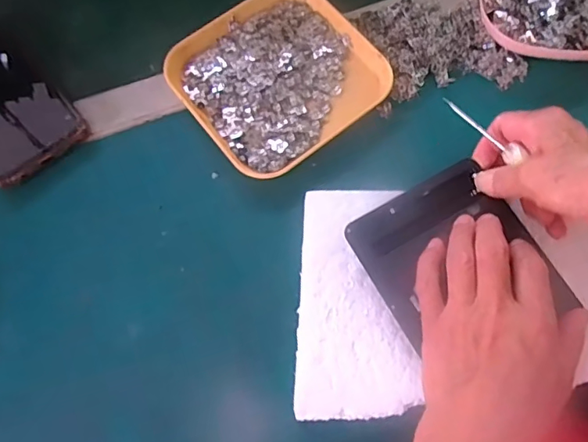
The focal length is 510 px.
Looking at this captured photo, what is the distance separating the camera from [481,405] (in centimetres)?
26.6

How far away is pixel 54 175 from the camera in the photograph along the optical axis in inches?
16.23

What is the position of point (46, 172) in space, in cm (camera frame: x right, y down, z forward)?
(-18.6, -3.7, 41.2)

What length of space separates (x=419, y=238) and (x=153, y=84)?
257mm

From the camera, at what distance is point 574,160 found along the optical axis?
0.275 meters

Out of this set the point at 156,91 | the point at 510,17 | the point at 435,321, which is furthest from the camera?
the point at 156,91

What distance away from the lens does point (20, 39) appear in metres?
0.464

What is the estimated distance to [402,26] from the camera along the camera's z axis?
0.407 m

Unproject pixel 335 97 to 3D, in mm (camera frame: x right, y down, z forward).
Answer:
(34, -100, 405)

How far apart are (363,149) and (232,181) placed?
0.347ft

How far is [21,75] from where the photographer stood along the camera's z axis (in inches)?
17.56

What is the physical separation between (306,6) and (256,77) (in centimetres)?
8.2

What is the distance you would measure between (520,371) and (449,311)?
50 mm

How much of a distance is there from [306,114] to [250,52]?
0.238 feet

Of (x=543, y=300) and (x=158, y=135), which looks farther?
(x=158, y=135)

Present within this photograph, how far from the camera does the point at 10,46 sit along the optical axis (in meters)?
0.459

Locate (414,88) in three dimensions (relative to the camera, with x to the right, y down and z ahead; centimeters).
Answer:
(9.8, -10.7, 39.7)

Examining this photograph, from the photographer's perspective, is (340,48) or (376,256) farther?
(340,48)

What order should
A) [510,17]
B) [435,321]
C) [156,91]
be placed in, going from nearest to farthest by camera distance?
[435,321] < [510,17] < [156,91]

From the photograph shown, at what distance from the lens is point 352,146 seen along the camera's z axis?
1.306 feet

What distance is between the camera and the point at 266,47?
1.377ft

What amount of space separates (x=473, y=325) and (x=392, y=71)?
0.213 metres

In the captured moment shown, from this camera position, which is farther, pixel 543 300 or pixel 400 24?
pixel 400 24
